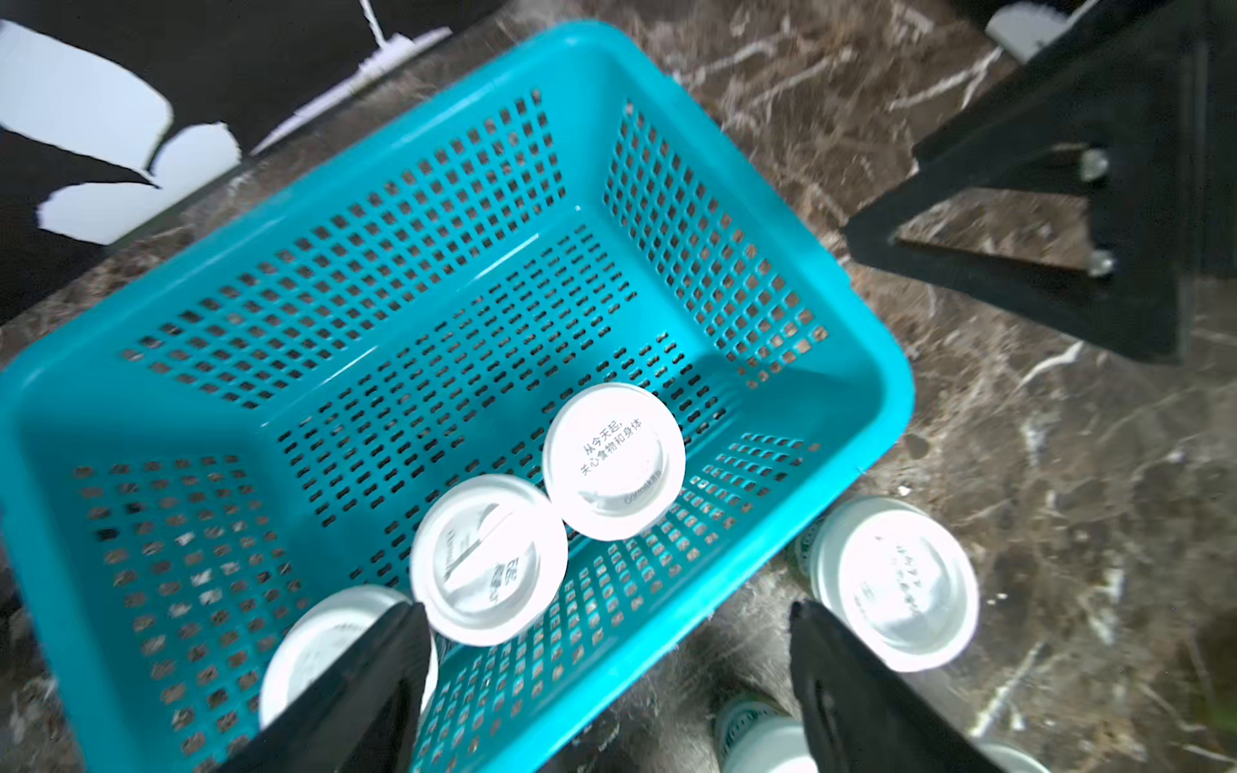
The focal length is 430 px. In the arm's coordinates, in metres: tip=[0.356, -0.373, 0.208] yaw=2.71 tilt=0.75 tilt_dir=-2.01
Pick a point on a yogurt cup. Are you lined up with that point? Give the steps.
Yogurt cup: pixel (616, 455)
Going straight down, the gripper lands at: (606, 555)
Error right in the image ≈ 0.005 m
Error up in the image ≈ 0.047 m
Image right, in the arm's axes = (cos(yaw), sin(yaw)) = (cos(2.71), sin(2.71)) = (-0.908, 0.418)
Image up, in the arm's axes = (-sin(yaw), cos(yaw)) = (-0.418, -0.908)
Move = error right × image right + error up × image up = 0.005 × (-0.908, 0.418) + 0.047 × (-0.418, -0.908) = (-0.024, -0.041) m
New position = tip + move = (0.356, -0.373) + (-0.024, -0.041) = (0.332, -0.414) m
Length of the move = √((-0.024)² + (-0.041)²) = 0.048 m
Lined up (within 0.02 m)? 0.048 ≥ 0.02, so no
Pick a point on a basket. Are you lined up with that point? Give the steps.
Basket: pixel (547, 239)
Going straight down, the gripper lands at: (606, 555)
Error right in the image ≈ -0.043 m
Error up in the image ≈ 0.205 m
Image right, in the arm's axes = (cos(yaw), sin(yaw)) = (cos(2.71), sin(2.71)) = (-0.908, 0.418)
Image up, in the arm's axes = (-sin(yaw), cos(yaw)) = (-0.418, -0.908)
Move = error right × image right + error up × image up = -0.043 × (-0.908, 0.418) + 0.205 × (-0.418, -0.908) = (-0.047, -0.204) m
New position = tip + move = (0.356, -0.373) + (-0.047, -0.204) = (0.309, -0.577) m
Length of the move = √((-0.047)² + (-0.204)²) = 0.209 m
Lined up (within 0.02 m)? 0.209 ≥ 0.02, so no
